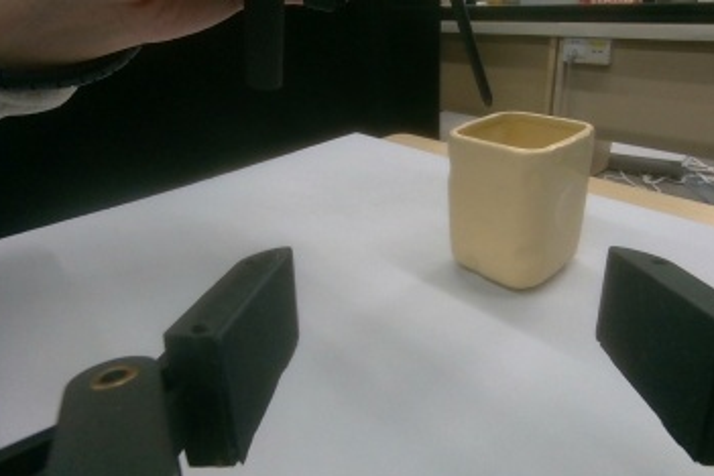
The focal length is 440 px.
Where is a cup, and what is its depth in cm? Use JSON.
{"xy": [521, 198], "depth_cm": 28.5}
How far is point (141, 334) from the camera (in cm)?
31.5
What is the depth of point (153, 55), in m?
0.71
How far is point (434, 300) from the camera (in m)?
0.33
